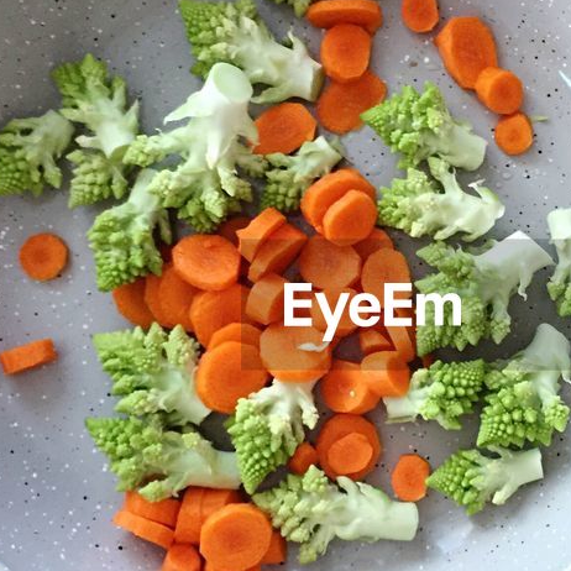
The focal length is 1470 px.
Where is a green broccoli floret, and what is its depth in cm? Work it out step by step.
Pixel: (205, 151)
Endpoints: (183, 220), (234, 66)
Apparent size = sqrt((234 - 183)^2 + (220 - 66)^2) = 162 px
True size ≈ 5.3 cm
Distance = focal length * true size / apparent size = 1470 * 5.3 / 162 = 48.1 cm
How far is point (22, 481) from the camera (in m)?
0.493
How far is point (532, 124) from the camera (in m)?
0.510
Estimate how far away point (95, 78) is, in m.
0.492
